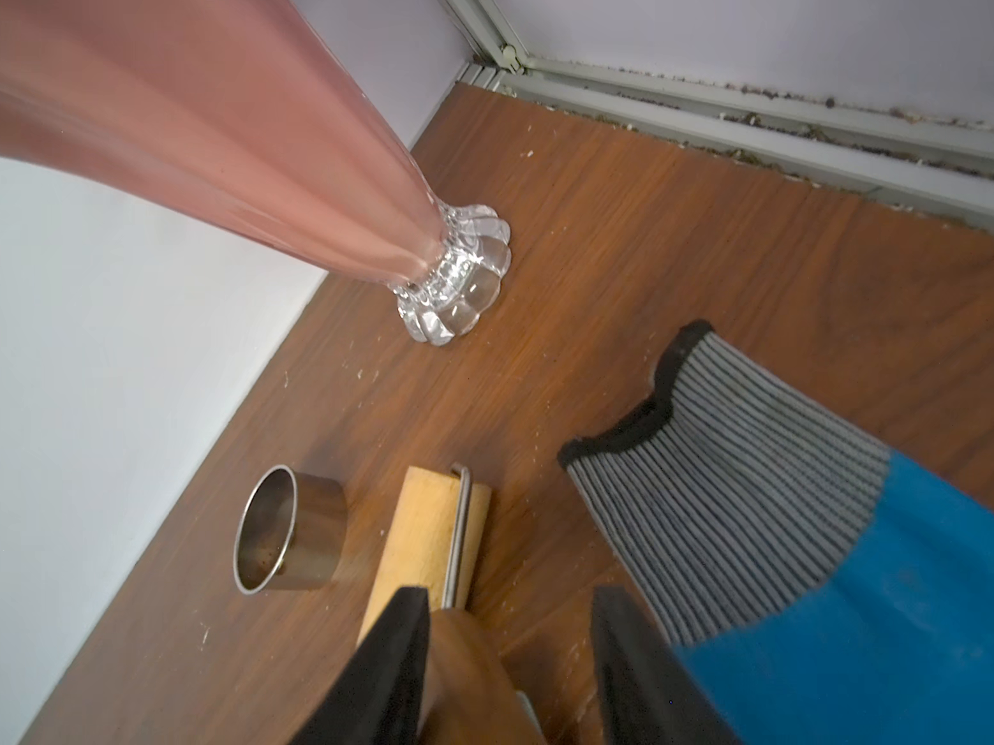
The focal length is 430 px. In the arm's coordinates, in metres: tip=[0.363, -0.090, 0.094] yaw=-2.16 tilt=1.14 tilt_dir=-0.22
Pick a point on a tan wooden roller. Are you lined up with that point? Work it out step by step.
Tan wooden roller: pixel (432, 536)
Going straight down, the gripper lands at: (634, 628)
Offset right in the image ~ -0.072 m
Offset up in the image ~ 0.032 m
Image right, in the arm's axes = (cos(yaw), sin(yaw)) = (cos(-2.16), sin(-2.16)) = (-0.556, -0.831)
Image up, in the arm's axes = (-sin(yaw), cos(yaw)) = (0.831, -0.556)
Move = offset right * image right + offset up * image up = -0.072 * (-0.556, -0.831) + 0.032 * (0.831, -0.556) = (0.067, 0.042) m
New position = tip + move = (0.363, -0.090) + (0.067, 0.042) = (0.430, -0.048) m
Distance to move = sqrt(0.067**2 + 0.042**2) = 0.079 m
Lined up (within 0.02 m)? 0.079 >= 0.02, so no
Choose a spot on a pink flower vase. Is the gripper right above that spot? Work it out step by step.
Pink flower vase: pixel (453, 278)
Going straight down, the gripper lands at: (634, 628)
Offset right in the image ~ -0.067 m
Offset up in the image ~ 0.167 m
Image right, in the arm's axes = (cos(yaw), sin(yaw)) = (cos(-2.16), sin(-2.16)) = (-0.556, -0.831)
Image up, in the arm's axes = (-sin(yaw), cos(yaw)) = (0.831, -0.556)
Move = offset right * image right + offset up * image up = -0.067 * (-0.556, -0.831) + 0.167 * (0.831, -0.556) = (0.176, -0.037) m
New position = tip + move = (0.363, -0.090) + (0.176, -0.037) = (0.539, -0.127) m
Distance to move = sqrt(0.176**2 + (-0.037)**2) = 0.180 m
Lined up (within 0.02 m)? 0.180 >= 0.02, so no
